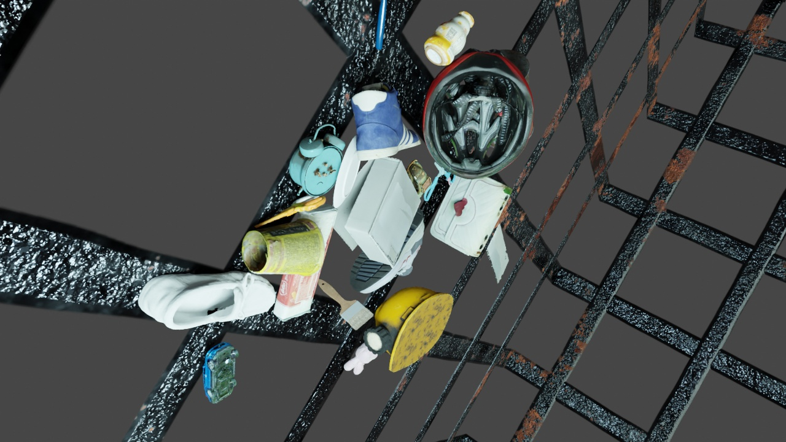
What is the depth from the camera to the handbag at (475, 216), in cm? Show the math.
Edge pixels: (488, 177), (453, 248)
Actual size parallel to the image plane ≈ 20.0 cm
Size in the image = √((488 - 453)² + (248 - 177)²) = 79 px
Focal length ≈ 560 px
Depth = focal length · actual size / size in the image = 560 · 20.0 / 79 = 141.8 cm
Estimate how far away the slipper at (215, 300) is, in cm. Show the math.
Edge pixels: (137, 303), (275, 297)
Actual size parallel to the image plane ≈ 21.5 cm
Size in the image = √((275 - 137)² + (303 - 297)²) = 138 px
Depth = focal length · actual size / size in the image = 560 · 21.5 / 138 = 87.2 cm
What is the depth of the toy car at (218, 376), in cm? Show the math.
Edge pixels: (221, 342), (217, 403)
Actual size parallel to the image plane ≈ 10.4 cm
Size in the image = √((221 - 217)² + (403 - 342)²) = 61 px
Depth = focal length · actual size / size in the image = 560 · 10.4 / 61 = 95.5 cm
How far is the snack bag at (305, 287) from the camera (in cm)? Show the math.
Edge pixels: (317, 208), (286, 320)
Actual size parallel to the image plane ≈ 21.5 cm
Size in the image = √((317 - 286)² + (320 - 208)²) = 116 px
Depth = focal length · actual size / size in the image = 560 · 21.5 / 116 = 103.8 cm
